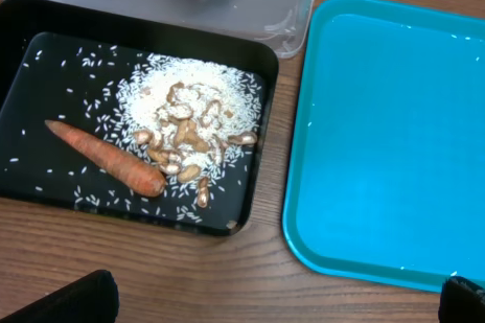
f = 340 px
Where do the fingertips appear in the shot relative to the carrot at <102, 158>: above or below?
Below
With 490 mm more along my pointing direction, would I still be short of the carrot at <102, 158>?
No
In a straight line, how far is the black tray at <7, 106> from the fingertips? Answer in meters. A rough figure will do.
0.36 m
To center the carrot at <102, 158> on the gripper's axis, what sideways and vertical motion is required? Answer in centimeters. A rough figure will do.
Left 16 cm, then down 5 cm
